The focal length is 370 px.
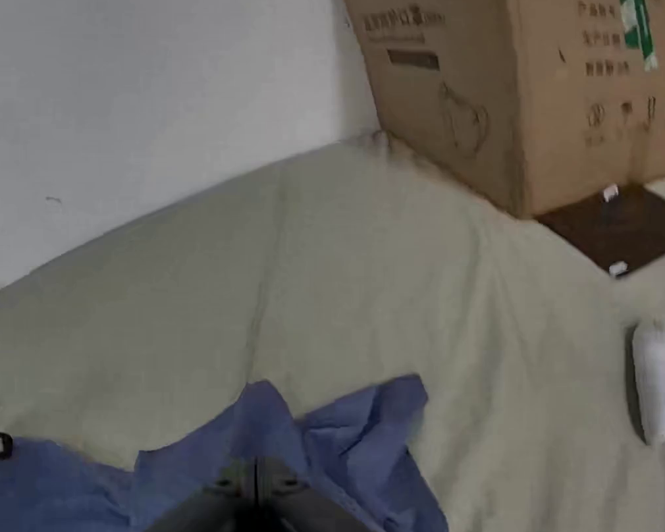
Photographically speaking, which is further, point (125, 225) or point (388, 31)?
point (125, 225)

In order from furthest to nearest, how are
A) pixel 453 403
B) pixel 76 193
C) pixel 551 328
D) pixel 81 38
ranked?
pixel 76 193
pixel 81 38
pixel 551 328
pixel 453 403

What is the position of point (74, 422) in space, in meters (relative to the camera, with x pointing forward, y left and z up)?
(0.362, 0.321, -0.196)

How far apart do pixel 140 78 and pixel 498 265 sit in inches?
34.48

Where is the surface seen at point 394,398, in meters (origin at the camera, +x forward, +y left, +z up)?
(0.318, -0.058, -0.115)

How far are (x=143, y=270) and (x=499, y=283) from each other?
607mm

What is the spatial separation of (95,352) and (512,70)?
0.70 m

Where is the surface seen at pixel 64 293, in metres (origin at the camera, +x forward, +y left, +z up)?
(0.682, 0.591, -0.049)

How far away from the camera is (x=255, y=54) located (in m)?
0.83

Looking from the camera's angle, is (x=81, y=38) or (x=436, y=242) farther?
(x=81, y=38)

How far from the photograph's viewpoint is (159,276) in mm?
614

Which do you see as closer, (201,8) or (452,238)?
(452,238)

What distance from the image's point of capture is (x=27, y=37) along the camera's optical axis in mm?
610

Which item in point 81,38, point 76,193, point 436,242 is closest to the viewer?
point 436,242

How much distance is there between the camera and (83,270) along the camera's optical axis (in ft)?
2.47

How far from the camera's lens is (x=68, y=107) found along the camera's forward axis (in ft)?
2.43

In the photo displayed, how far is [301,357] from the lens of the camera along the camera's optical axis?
38.8 centimetres

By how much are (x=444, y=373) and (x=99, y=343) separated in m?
0.49

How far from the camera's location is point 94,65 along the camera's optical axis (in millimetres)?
716

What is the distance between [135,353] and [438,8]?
67.9cm

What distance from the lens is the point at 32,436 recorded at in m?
0.35

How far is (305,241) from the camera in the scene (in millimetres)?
586

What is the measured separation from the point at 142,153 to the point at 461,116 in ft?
2.50
